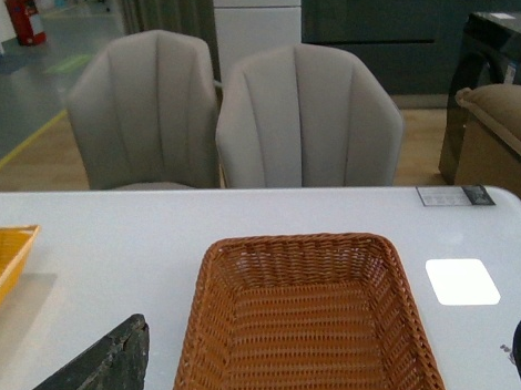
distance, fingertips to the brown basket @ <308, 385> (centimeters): 39.0
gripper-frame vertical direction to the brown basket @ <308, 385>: down
